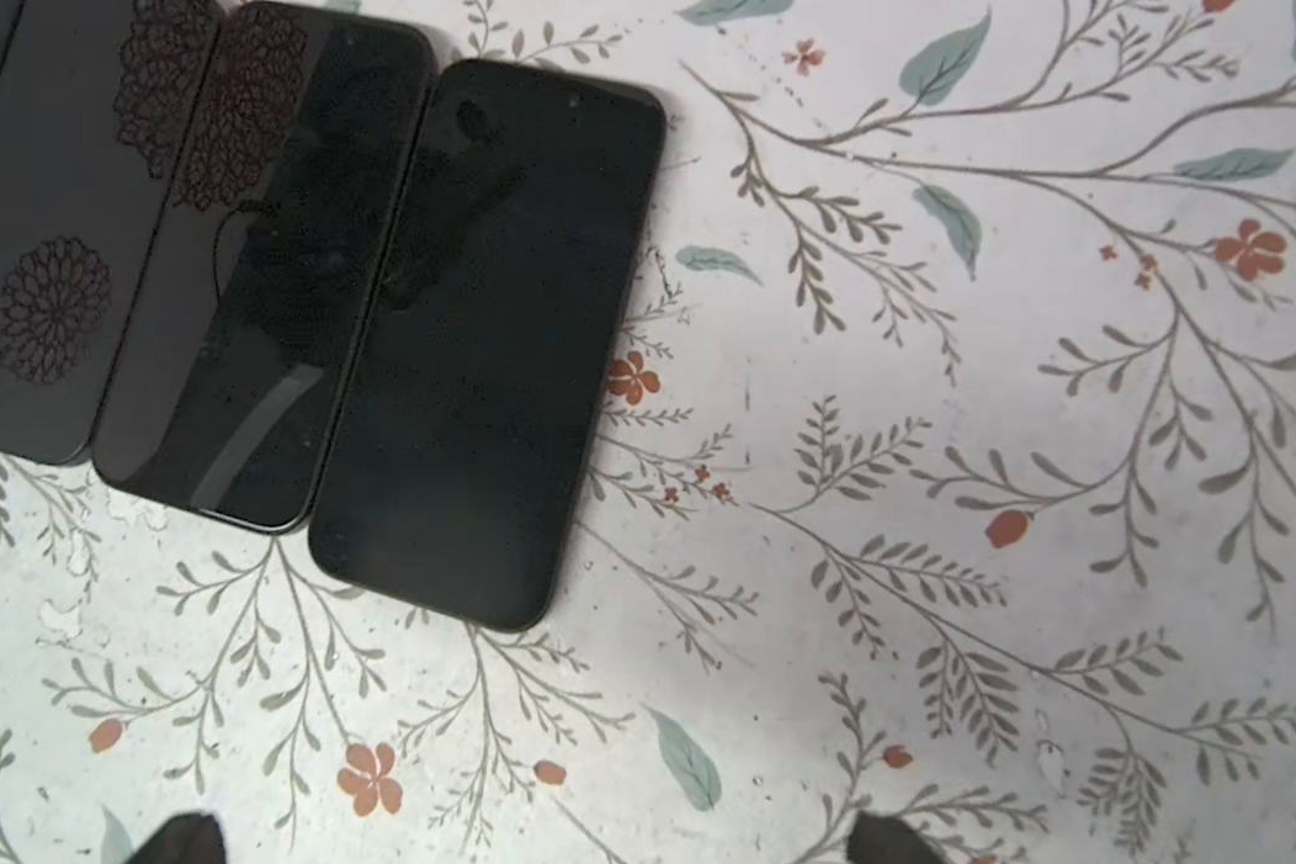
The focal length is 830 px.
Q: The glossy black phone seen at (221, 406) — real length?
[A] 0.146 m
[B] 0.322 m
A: A
